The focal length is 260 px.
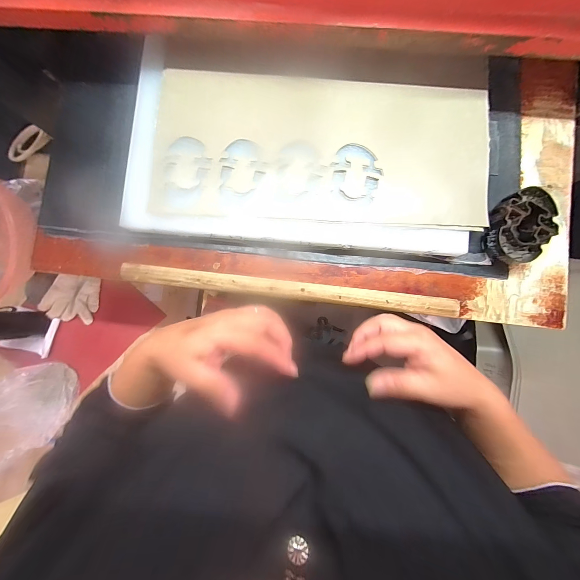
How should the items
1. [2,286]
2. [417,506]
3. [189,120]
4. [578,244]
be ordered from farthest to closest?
[578,244] → [2,286] → [189,120] → [417,506]

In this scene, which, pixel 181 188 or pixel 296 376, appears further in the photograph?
pixel 181 188

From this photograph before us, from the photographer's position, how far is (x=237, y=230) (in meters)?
0.461

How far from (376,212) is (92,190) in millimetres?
541

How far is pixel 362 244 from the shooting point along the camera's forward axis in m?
0.448

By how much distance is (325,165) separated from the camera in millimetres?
441

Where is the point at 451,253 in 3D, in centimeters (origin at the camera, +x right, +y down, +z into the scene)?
(27.4, -6.2, 43.9)

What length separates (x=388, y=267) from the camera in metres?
0.467

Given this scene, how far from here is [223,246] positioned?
476mm

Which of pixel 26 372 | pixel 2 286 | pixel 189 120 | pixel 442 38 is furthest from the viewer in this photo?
pixel 26 372

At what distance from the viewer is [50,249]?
1.629ft

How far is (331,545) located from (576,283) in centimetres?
182.2

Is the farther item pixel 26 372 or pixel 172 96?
pixel 26 372

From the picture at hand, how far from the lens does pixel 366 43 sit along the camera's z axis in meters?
0.399

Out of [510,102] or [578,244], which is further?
[578,244]

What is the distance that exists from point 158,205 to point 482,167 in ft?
1.836

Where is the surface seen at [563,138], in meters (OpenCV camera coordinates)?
(0.513, -0.285, 0.484)

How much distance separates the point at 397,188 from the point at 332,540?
459mm

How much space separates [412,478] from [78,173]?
703 millimetres

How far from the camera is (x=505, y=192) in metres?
0.470

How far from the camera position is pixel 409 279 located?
1.526ft

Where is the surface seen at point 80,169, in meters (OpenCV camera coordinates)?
(-0.414, -0.239, 0.509)

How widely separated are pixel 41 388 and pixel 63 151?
0.620 meters
